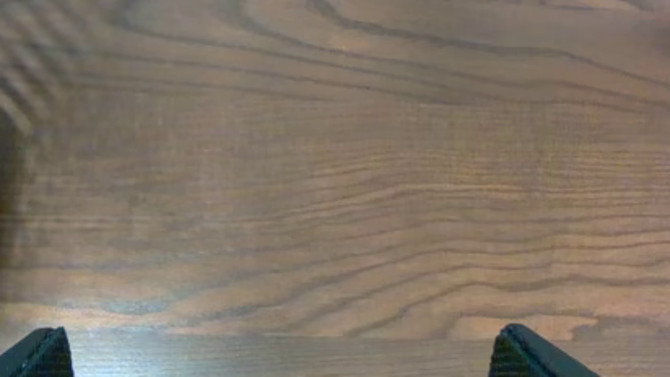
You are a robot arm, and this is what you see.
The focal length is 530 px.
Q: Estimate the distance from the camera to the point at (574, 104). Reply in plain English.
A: Depth: 0.476 m.
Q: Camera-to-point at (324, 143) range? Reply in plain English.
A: Maybe 0.441 m.
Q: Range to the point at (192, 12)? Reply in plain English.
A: That's 0.444 m.
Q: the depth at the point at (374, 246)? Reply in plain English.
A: The point at (374, 246) sits about 0.432 m away.
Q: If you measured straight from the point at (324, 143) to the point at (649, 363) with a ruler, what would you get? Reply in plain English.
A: 0.315 m
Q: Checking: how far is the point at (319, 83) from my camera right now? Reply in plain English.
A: Roughly 0.449 m from the viewpoint.
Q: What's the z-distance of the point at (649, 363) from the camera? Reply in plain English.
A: 0.447 m from the camera.
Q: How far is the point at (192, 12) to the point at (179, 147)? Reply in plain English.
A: Looks like 0.120 m.
